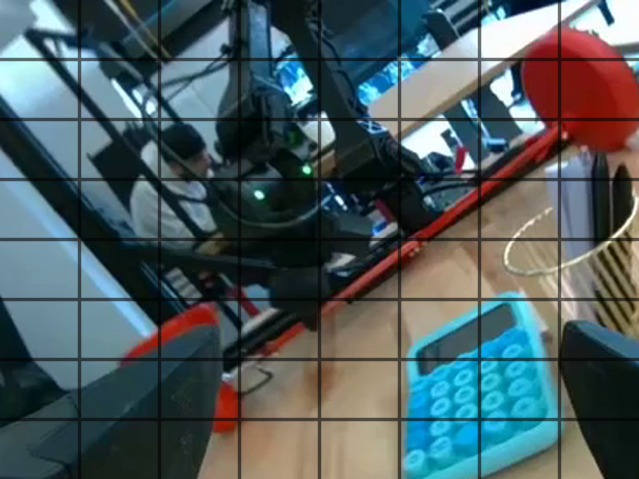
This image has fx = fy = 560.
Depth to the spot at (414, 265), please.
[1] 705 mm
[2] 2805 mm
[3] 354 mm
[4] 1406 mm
1
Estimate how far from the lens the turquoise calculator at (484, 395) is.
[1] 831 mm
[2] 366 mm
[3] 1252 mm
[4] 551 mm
2
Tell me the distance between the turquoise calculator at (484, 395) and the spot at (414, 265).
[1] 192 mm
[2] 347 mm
2
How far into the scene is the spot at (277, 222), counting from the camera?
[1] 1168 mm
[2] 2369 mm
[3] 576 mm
3
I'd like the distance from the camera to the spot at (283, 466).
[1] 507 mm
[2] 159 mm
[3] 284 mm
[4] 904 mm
1
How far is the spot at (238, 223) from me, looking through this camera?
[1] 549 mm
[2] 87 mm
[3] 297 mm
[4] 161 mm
1
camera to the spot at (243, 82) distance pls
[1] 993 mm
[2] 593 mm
2
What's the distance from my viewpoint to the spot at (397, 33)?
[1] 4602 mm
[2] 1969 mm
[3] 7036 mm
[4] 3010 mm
1
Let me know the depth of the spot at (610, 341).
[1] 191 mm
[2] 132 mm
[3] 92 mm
3
